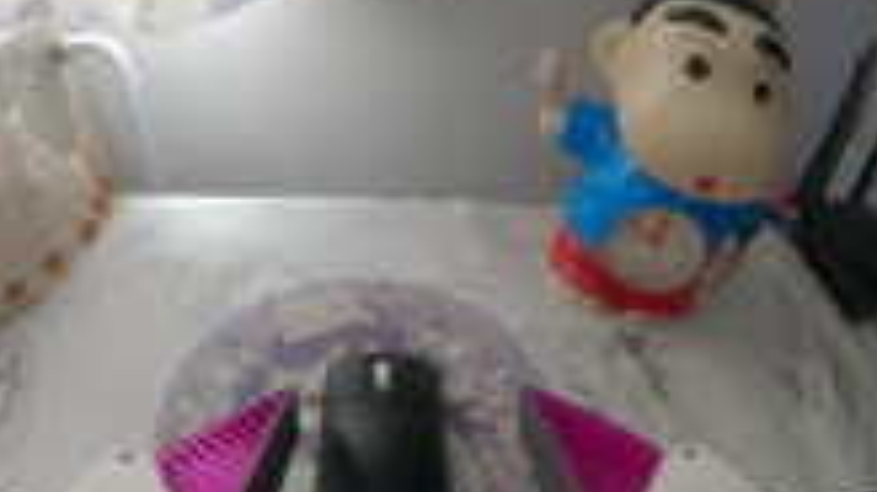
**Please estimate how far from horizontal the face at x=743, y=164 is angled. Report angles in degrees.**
75

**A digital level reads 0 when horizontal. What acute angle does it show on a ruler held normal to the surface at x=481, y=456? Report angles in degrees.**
89

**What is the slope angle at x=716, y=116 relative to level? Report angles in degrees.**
63

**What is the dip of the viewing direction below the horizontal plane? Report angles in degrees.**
45

